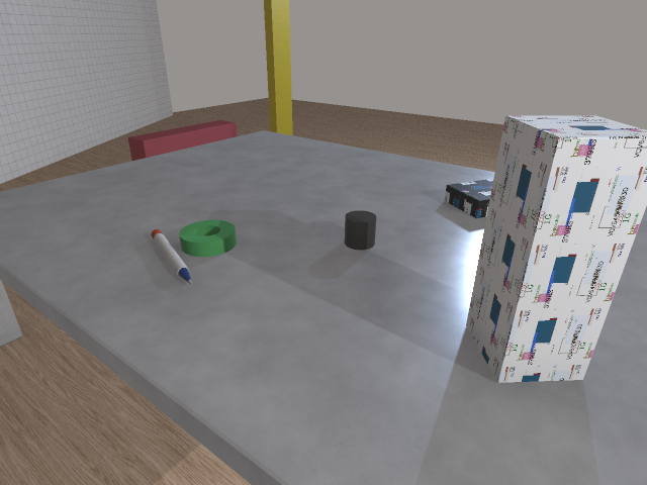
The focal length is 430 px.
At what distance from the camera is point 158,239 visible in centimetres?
52.9

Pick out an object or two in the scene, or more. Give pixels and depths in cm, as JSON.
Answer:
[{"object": "marker", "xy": [171, 256], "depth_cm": 48.9}, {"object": "cylinder", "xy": [360, 229], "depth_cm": 51.9}, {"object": "box", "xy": [555, 243], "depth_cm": 27.8}]

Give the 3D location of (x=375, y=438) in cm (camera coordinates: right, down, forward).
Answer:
(3.5, 13.1, 28.6)

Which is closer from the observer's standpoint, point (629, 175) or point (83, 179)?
point (629, 175)

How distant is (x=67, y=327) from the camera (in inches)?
16.47

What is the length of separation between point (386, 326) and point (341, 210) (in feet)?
0.938

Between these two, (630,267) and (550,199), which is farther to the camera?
(630,267)

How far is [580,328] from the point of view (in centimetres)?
31.1

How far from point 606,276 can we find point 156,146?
1.898 metres

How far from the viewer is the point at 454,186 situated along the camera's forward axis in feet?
2.188

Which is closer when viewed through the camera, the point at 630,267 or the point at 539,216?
the point at 539,216

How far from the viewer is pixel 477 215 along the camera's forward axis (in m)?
0.621

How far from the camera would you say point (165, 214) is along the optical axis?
631 millimetres

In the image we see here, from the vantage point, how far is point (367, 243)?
52.9cm

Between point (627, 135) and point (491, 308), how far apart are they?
0.152 metres

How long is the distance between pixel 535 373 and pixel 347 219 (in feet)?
0.887

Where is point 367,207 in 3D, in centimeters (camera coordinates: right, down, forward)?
(6.8, -5.4, 66.0)

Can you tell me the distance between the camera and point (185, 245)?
515 mm
